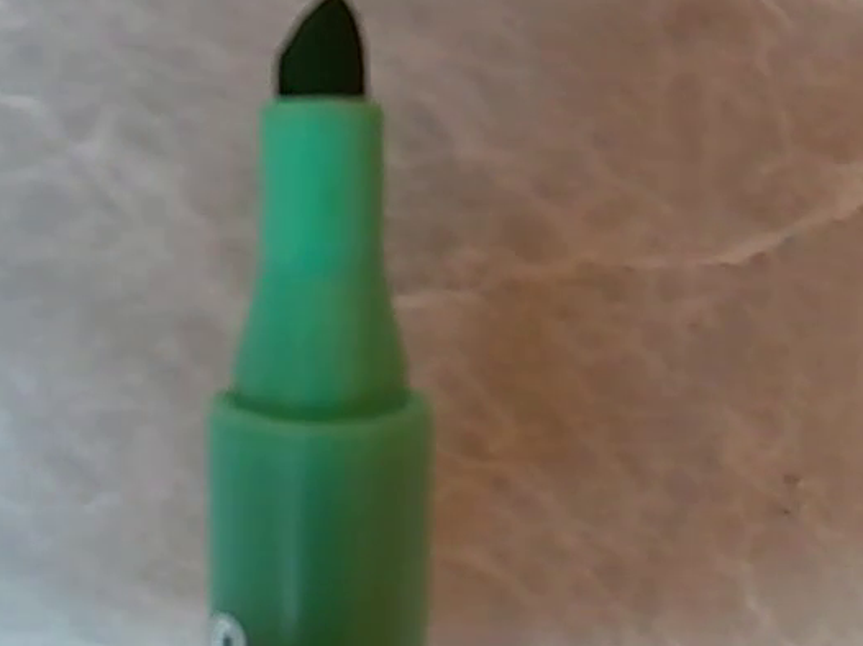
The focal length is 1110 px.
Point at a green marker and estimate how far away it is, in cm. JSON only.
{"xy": [319, 435], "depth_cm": 6.1}
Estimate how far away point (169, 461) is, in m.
0.128
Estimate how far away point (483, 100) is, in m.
0.131
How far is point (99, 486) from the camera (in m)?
0.128
